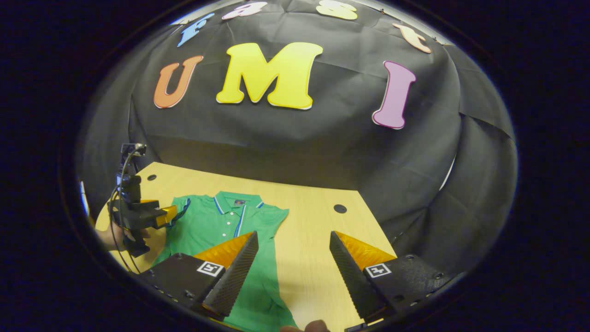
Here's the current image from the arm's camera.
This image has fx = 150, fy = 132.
1. Looking at this photo, is the spot at (376, 184) or the spot at (264, 93) farther from where the picture was taken?
The spot at (376, 184)
2. How far off is the spot at (323, 173) from whoever took this picture? (Unit: m)
0.592 meters
3. What's the camera depth reading for the spot at (356, 180)? (Unit: m)
0.621 meters
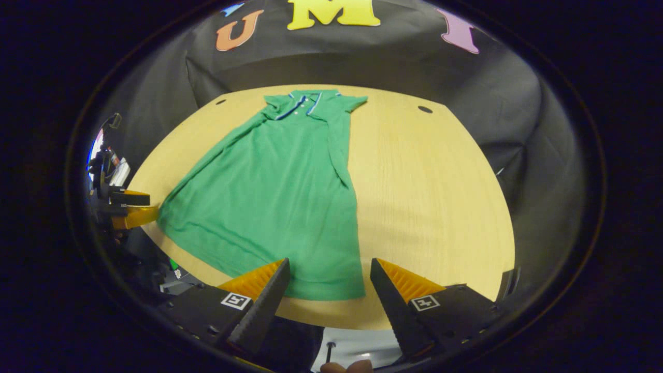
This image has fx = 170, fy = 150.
4. Looking at this photo, is the spot at (394, 178) or the spot at (259, 257) farther from where the picture was taken?
The spot at (394, 178)
5. How far off is the spot at (359, 149) from whoever took this picture? (Unit: m)
0.292 meters
6. What's the camera depth reading for the spot at (452, 141)? (Unit: m)
0.327 meters
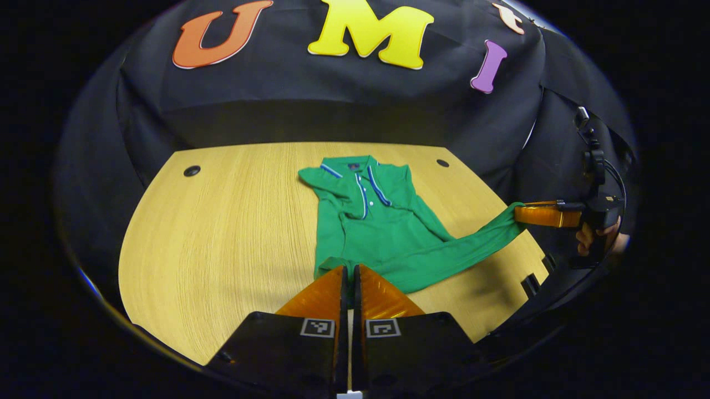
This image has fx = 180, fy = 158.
7. Looking at this photo, is the spot at (290, 100) or the spot at (425, 259) farther from where the picture was taken?
The spot at (290, 100)
8. How far off is the spot at (424, 302) from whoever took this picture? (Unit: m)
0.233 meters
9. What's the camera depth reading for the spot at (321, 256)? (Unit: m)
0.263 meters
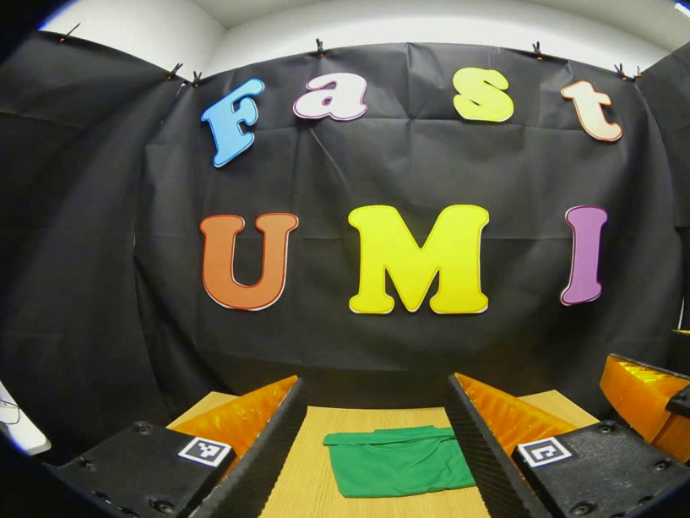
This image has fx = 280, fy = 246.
10. Looking at this photo, is the spot at (534, 195) or the spot at (280, 83) farther from where the picture was taken?
The spot at (280, 83)
11. How far off is the spot at (442, 187) from whoever took this picture? (Unit: m)
0.570 meters
12. What's the camera depth reading for the spot at (560, 207)? (Unit: m)
0.511 meters
